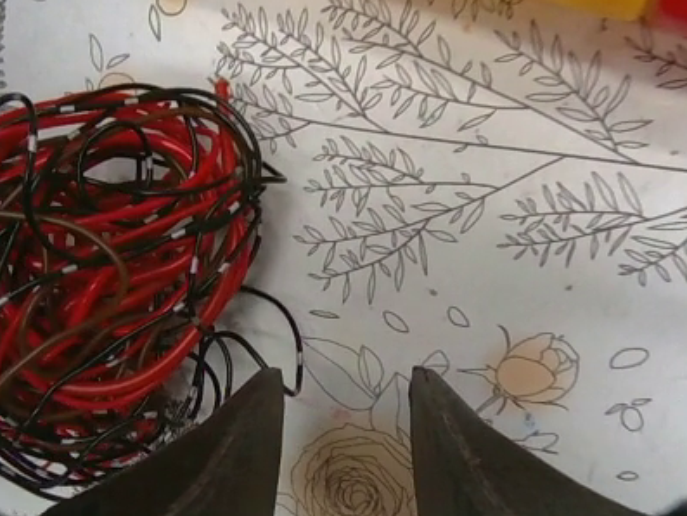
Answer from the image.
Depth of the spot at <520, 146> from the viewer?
It's 6.2 inches away.
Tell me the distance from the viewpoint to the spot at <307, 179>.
Approximately 6.9 inches.
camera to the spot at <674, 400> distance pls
Approximately 5.8 inches.
